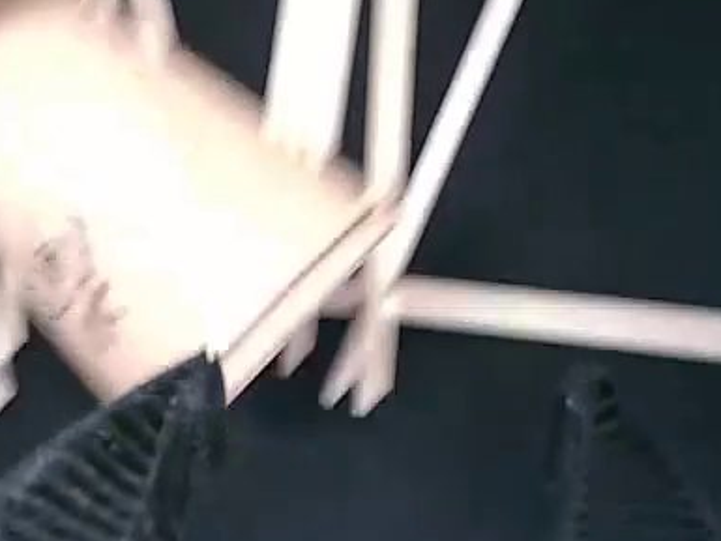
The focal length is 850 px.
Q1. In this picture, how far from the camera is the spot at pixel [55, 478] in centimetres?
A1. 9.9cm from the camera.

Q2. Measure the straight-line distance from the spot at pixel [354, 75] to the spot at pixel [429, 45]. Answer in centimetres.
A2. Close to 2.0cm.

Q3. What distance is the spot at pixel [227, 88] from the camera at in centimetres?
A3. Close to 20.9cm.

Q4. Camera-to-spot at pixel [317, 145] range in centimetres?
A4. I'd estimate 21.3cm.

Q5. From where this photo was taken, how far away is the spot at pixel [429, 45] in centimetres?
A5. The depth is 21.4cm.

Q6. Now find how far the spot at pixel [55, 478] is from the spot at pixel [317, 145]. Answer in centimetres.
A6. They're about 12.9cm apart.

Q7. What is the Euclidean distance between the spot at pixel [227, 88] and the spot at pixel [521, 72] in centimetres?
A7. Around 7.4cm.

